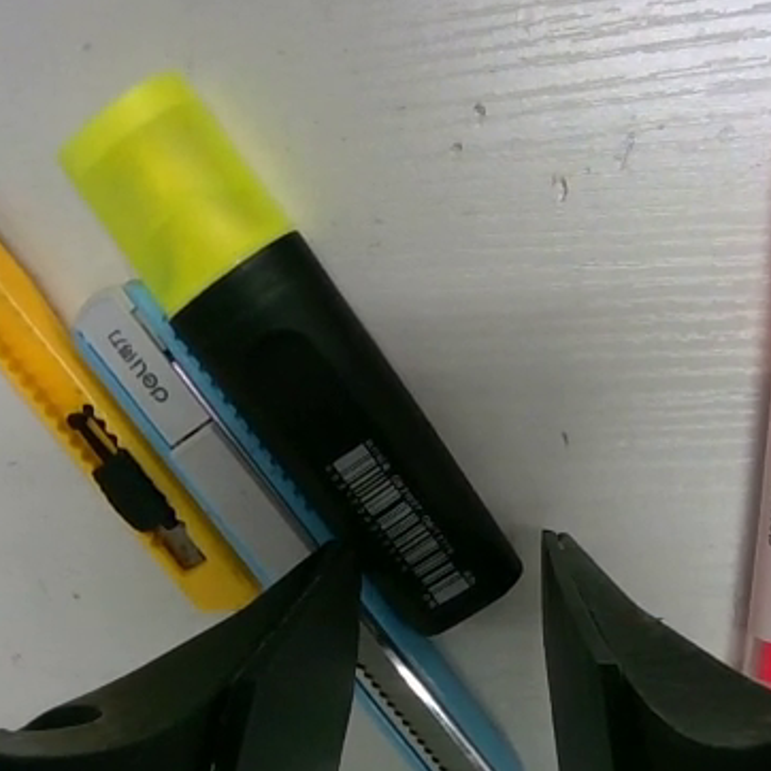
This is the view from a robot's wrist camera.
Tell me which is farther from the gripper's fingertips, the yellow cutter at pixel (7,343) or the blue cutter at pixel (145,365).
yellow cutter
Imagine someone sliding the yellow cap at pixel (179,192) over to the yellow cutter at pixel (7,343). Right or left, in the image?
left
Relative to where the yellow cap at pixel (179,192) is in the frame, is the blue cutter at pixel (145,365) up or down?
down
